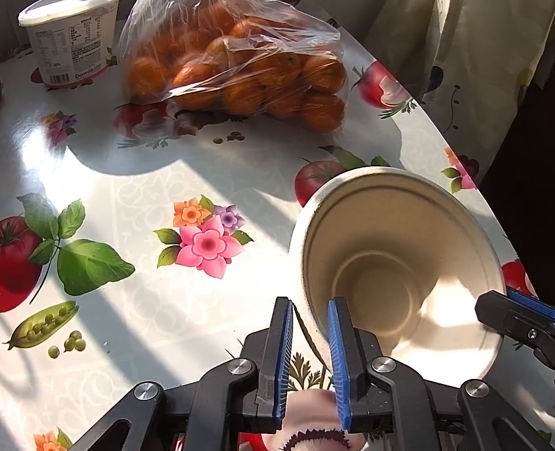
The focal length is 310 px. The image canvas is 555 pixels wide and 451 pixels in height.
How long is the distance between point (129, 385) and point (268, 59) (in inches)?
9.23

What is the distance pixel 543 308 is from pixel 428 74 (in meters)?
0.373

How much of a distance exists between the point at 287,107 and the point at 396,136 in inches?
4.46

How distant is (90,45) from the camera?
21.7 cm

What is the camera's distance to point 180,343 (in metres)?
0.145

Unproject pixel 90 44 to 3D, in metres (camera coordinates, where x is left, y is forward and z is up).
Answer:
(0.186, 0.216, 0.173)

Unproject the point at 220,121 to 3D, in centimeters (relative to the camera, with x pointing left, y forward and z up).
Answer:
(4.9, 24.4, 8.7)

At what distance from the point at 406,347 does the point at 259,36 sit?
0.255 metres

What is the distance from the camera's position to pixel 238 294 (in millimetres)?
168

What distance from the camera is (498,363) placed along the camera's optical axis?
17.0cm

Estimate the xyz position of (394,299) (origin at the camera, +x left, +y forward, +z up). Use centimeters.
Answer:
(-7.4, 18.0, -4.8)

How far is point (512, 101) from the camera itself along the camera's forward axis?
1.028ft

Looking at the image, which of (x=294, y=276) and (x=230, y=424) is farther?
(x=294, y=276)

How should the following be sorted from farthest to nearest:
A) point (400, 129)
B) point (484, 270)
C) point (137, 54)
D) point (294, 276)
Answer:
point (400, 129) > point (137, 54) > point (484, 270) > point (294, 276)

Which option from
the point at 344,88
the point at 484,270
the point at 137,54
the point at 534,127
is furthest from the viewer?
the point at 534,127

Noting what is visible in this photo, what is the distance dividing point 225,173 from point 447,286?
0.169m

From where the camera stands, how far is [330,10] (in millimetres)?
462

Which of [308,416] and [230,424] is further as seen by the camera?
[308,416]

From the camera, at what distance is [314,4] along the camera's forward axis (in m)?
0.349

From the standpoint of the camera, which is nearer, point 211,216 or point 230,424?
point 230,424

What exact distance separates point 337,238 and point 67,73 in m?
0.299

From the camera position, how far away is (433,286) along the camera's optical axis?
0.176 m

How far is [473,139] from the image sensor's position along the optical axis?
0.374 metres
